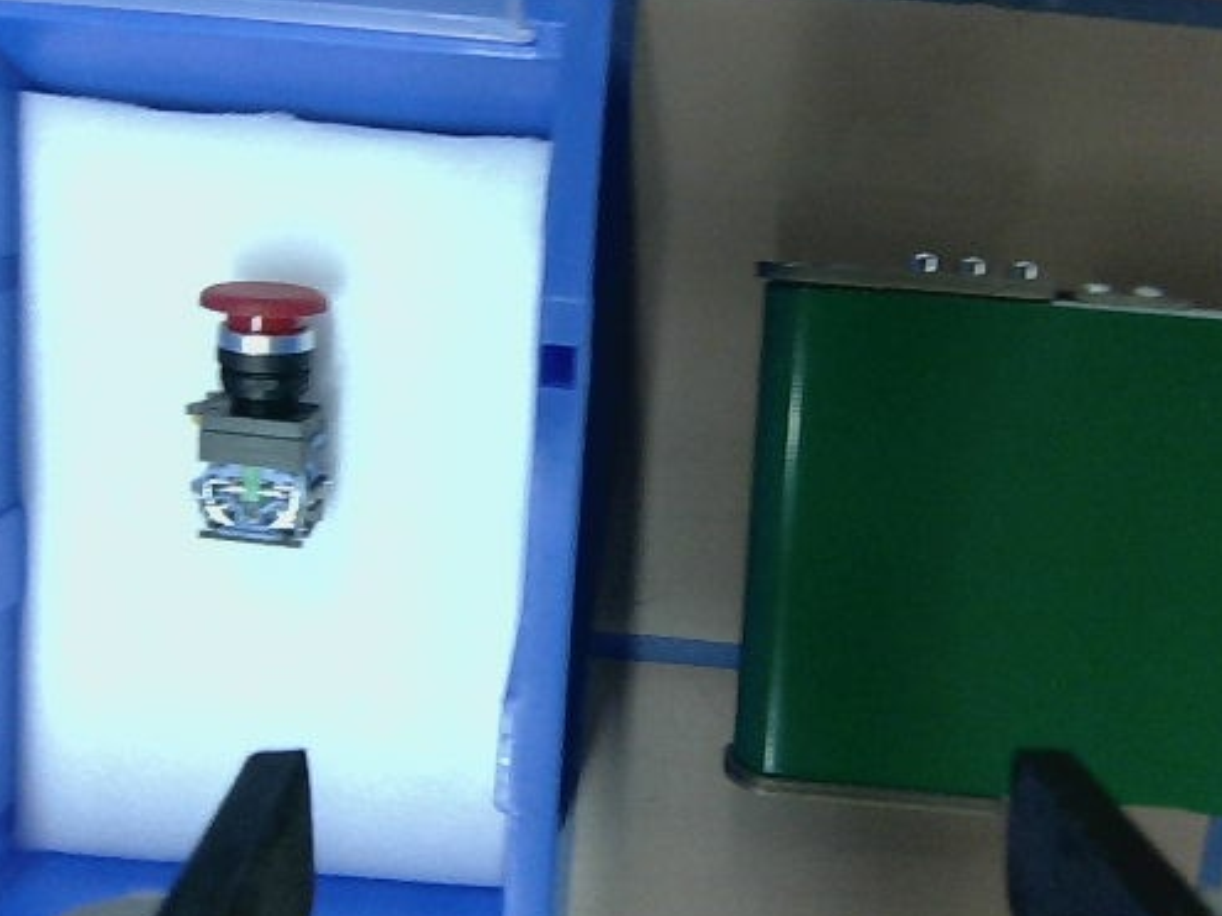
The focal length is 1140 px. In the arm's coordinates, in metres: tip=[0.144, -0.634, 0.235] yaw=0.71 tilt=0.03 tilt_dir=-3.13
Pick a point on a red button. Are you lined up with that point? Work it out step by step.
Red button: at (260, 307)
Spot straight below the gripper: (637, 463)
Gap right in the picture: about -0.119 m
Gap up in the picture: about 0.058 m
Picture right, in the arm's axes = (cos(yaw), sin(yaw)) = (cos(0.71), sin(0.71)) = (0.758, 0.652)
Picture up, in the arm's axes = (-sin(yaw), cos(yaw)) = (-0.652, 0.758)
Move = gap right * picture right + gap up * picture up = -0.119 * (0.758, 0.652) + 0.058 * (-0.652, 0.758) = (-0.128, -0.034) m
New position = tip + move = (0.144, -0.634) + (-0.128, -0.034) = (0.016, -0.668) m
Distance to move = sqrt((-0.128)^2 + (-0.034)^2) = 0.132 m
Lined up (within 0.02 m)? 0.132 >= 0.02, so no
